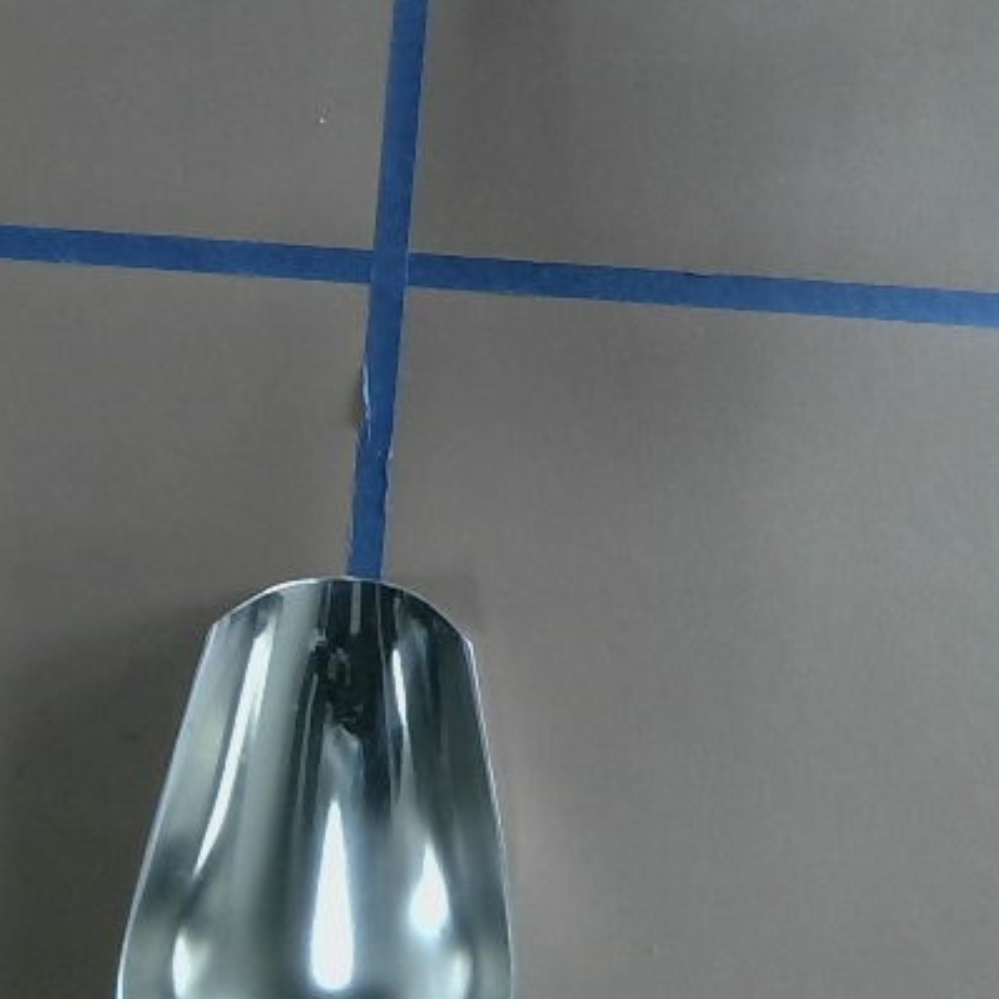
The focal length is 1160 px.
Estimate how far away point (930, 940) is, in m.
0.32
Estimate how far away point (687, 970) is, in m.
0.32
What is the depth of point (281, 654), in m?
0.32
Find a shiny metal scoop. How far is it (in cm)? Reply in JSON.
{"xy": [321, 892], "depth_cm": 30.3}
